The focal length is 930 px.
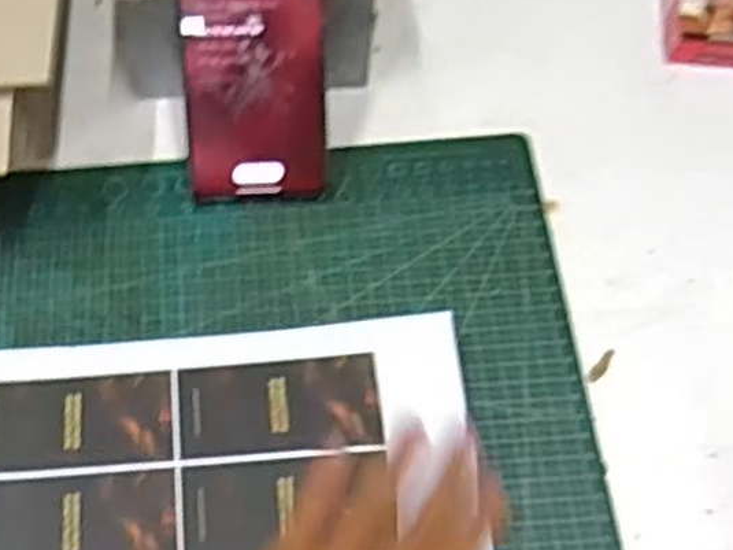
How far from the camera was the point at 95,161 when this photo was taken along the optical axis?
1.729ft

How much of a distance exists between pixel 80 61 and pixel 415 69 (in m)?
0.203

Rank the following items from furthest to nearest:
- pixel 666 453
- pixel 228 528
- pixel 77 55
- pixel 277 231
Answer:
pixel 77 55 > pixel 277 231 > pixel 666 453 > pixel 228 528

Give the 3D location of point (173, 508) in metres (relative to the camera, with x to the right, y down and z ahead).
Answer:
(-0.087, 0.105, 0.408)

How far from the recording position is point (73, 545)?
39.6 cm

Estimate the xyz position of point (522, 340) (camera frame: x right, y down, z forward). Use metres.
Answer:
(0.077, 0.034, 0.483)

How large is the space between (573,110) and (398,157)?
10.3 centimetres

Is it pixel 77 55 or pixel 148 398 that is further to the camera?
pixel 77 55

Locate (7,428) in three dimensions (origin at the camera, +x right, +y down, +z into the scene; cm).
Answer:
(-16.9, 7.2, 42.0)

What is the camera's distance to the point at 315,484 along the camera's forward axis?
41.4 centimetres

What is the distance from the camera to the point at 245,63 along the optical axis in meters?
0.485

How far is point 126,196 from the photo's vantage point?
0.512m

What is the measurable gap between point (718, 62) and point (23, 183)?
402 mm

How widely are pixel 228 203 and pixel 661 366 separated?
238mm

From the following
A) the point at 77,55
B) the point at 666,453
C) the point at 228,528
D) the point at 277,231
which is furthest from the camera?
the point at 77,55

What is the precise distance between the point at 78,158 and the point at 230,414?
7.52 inches

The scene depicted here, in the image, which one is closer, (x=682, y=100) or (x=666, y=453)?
(x=666, y=453)

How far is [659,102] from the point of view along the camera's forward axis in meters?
0.563

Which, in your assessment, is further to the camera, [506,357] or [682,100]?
[682,100]

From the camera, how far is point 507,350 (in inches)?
18.86

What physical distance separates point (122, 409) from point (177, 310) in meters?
0.070

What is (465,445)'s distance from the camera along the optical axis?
431mm

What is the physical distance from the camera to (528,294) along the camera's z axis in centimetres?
49.7
